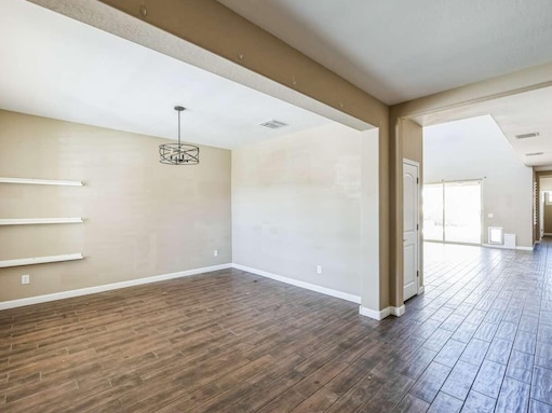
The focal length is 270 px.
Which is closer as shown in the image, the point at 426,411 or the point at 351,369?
the point at 426,411

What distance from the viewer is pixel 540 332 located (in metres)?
3.20

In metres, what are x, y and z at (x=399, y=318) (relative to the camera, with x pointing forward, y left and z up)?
(3.59, -1.63, -1.50)

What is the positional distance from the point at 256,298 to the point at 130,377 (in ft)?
7.45

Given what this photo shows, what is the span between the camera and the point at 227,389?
218 centimetres

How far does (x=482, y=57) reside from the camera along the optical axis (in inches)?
99.9

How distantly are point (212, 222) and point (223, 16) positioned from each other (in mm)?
4847

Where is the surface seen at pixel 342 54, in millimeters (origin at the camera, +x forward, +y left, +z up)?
(2479, -606, 1389)

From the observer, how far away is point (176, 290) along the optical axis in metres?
4.76

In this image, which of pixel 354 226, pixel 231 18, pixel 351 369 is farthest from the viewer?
pixel 354 226

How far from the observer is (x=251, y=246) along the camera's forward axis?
6.11 meters

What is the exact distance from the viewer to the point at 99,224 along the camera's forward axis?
4696 mm

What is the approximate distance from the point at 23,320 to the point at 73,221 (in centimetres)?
157

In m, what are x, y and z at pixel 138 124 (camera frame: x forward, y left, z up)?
(4.57, 2.37, 1.41)

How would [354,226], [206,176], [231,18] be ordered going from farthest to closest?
1. [206,176]
2. [354,226]
3. [231,18]

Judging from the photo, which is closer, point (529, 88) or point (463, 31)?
point (463, 31)

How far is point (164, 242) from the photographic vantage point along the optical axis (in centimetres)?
547

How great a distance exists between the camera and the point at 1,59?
8.41ft

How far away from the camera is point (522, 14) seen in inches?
78.1

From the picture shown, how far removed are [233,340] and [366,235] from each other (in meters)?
2.13

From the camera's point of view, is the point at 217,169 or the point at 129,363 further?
the point at 217,169

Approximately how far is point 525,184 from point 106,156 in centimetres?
1182

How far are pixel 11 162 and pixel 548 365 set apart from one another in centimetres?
697
